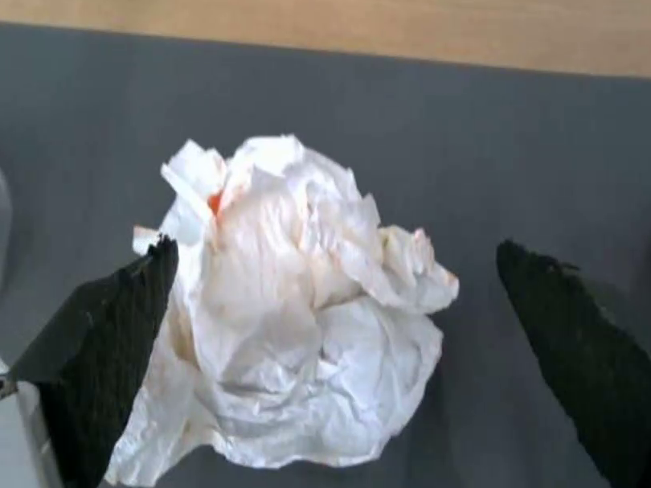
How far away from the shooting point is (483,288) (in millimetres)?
170

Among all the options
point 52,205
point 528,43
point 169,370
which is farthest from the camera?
point 528,43

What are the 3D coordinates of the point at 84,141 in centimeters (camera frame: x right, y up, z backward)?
(-11.1, 3.6, -17.8)

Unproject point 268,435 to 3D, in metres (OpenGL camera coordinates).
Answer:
(-0.018, -0.046, -0.124)

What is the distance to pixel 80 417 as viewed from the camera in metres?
0.07

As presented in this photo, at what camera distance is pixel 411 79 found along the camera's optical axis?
0.731 ft

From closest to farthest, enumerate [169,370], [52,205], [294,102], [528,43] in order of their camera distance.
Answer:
[169,370] < [52,205] < [294,102] < [528,43]

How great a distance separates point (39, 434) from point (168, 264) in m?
0.06

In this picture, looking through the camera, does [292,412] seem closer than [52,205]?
Yes

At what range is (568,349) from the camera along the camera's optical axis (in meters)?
0.10

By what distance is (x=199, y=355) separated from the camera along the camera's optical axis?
12.0cm

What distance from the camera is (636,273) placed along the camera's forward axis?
0.18 meters

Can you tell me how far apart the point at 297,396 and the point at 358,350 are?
0.073 ft

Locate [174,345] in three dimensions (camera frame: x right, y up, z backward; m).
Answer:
(-0.049, -0.025, -0.125)

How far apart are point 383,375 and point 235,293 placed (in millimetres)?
51

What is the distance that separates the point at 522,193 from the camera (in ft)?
0.64

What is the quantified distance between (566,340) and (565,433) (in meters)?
0.07

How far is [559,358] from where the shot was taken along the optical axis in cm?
9.9

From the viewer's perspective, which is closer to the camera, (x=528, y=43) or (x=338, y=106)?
(x=338, y=106)

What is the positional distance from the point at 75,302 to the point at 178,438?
0.05m

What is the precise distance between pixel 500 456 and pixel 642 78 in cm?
21.5

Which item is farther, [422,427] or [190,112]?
[190,112]

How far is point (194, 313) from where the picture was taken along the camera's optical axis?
121mm
